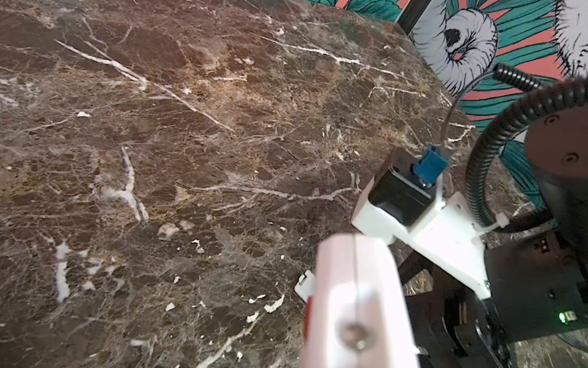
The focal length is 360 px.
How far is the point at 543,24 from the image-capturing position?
0.621 metres

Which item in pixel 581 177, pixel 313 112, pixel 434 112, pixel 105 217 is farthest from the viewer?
pixel 434 112

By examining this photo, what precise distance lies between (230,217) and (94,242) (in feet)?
0.333

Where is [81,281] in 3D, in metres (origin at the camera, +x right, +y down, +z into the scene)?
(-0.139, 0.062, 0.260)

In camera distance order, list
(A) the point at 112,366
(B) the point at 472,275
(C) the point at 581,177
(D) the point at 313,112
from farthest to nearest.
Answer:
(D) the point at 313,112
(A) the point at 112,366
(B) the point at 472,275
(C) the point at 581,177

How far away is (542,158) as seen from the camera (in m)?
0.140

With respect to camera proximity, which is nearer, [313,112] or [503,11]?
[313,112]

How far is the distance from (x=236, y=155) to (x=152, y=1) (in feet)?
0.738

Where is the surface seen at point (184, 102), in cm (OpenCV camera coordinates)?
(-10.8, -7.7, 39.2)

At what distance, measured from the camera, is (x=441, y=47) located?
0.801 metres

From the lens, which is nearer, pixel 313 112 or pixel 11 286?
pixel 11 286

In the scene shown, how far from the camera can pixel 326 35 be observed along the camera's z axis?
616mm

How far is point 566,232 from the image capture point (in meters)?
0.151

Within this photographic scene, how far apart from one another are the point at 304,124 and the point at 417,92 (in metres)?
0.306

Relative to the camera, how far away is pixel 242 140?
1.299 feet

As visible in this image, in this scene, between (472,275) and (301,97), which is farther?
(301,97)

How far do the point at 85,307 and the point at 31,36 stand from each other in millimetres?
247

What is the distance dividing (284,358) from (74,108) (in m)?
0.262

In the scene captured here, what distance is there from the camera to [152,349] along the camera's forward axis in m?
0.250

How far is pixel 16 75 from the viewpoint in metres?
0.334

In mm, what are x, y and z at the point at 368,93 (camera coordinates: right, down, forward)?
(123, -135, 568)

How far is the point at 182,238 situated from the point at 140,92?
15.3 cm

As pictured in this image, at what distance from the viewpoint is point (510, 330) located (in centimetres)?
19.2
